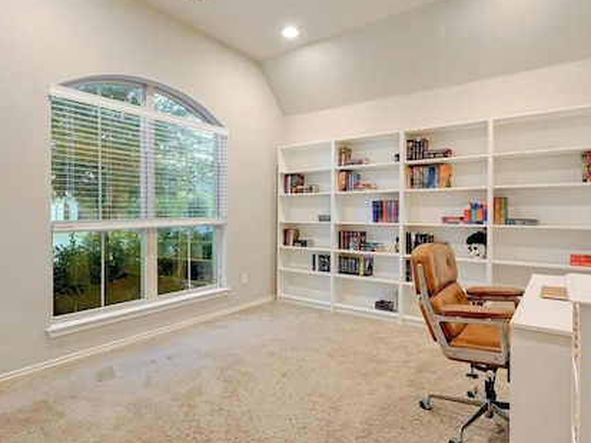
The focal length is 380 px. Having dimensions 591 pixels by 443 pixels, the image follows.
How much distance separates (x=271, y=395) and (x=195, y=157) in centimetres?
251

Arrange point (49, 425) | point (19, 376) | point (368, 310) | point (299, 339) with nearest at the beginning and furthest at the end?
1. point (49, 425)
2. point (19, 376)
3. point (299, 339)
4. point (368, 310)

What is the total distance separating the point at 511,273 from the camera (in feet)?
11.8

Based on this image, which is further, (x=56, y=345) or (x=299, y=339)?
(x=299, y=339)

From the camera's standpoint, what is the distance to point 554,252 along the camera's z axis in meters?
3.43

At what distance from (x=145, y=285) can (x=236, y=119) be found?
2071 millimetres

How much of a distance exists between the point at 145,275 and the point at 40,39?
2.07 metres

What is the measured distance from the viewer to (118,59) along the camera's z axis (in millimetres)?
3153

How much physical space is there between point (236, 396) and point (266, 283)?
2.44 meters

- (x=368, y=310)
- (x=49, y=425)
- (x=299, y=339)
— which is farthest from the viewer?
(x=368, y=310)

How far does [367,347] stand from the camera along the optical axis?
3.22 meters

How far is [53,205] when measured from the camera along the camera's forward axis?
2.80 m

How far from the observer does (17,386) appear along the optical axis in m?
2.44

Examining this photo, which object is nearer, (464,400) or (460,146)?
(464,400)

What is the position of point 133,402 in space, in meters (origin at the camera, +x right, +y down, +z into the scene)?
(-0.97, 1.08, 2.26)

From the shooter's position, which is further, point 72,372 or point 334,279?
point 334,279

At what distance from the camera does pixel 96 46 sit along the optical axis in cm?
301

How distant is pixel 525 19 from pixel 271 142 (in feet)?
9.31

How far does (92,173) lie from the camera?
10.0 feet

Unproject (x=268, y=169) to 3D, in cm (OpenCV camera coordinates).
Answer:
(-35, -66, 475)

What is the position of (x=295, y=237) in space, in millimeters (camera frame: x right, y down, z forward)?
(-8, 207, 4862)

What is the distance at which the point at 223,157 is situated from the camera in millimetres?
4161

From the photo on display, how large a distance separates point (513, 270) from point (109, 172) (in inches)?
147
